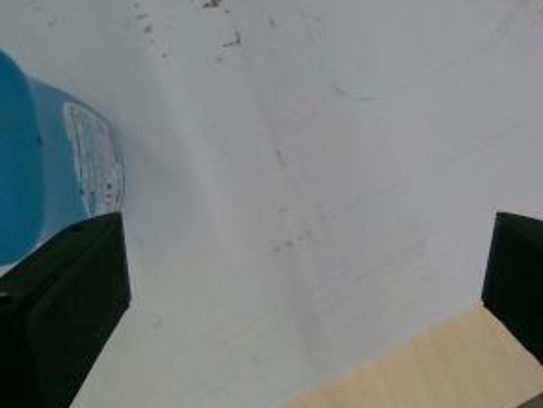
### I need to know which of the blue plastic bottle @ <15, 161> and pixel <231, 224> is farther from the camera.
Pixel <231, 224>

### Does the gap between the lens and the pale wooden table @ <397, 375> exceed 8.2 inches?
Yes

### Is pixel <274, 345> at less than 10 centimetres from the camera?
No

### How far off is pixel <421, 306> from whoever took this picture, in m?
0.340 metres

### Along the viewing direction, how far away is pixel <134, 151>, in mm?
303 millimetres

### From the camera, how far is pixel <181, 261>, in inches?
12.2 inches

